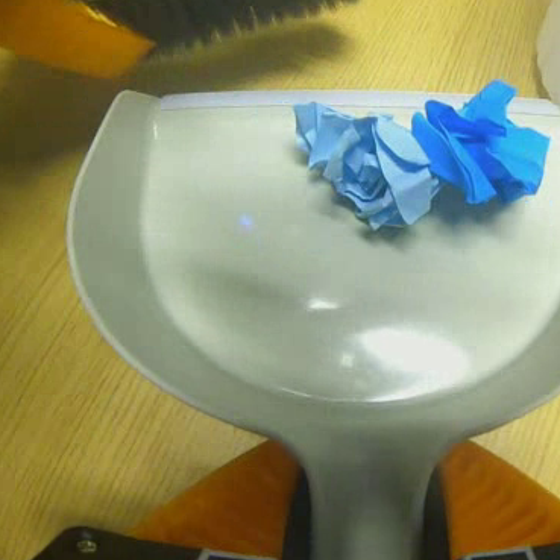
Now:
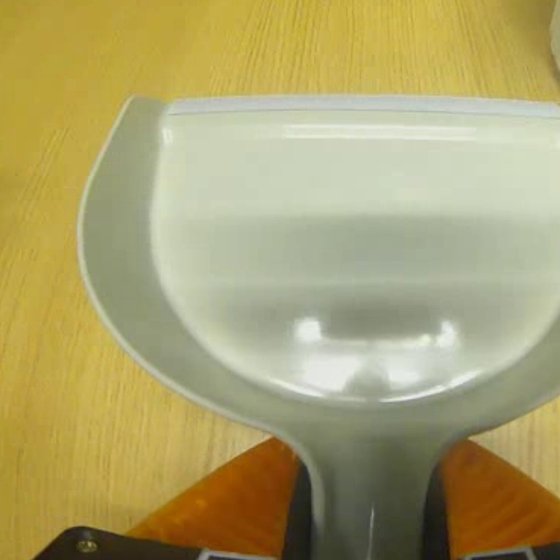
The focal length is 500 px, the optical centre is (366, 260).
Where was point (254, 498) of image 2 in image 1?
on the gripper
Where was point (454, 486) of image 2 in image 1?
on the gripper
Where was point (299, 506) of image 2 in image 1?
on the gripper
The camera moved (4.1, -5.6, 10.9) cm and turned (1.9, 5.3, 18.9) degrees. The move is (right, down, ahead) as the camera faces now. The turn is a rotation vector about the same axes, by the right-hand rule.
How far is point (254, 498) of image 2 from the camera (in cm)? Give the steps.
Match in image 1: it moves with the camera, so can't triangulate
Depth by eye ≈ 10.2 cm
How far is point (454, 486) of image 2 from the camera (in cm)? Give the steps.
Match in image 1: it moves with the camera, so can't triangulate
Depth by eye ≈ 10.9 cm
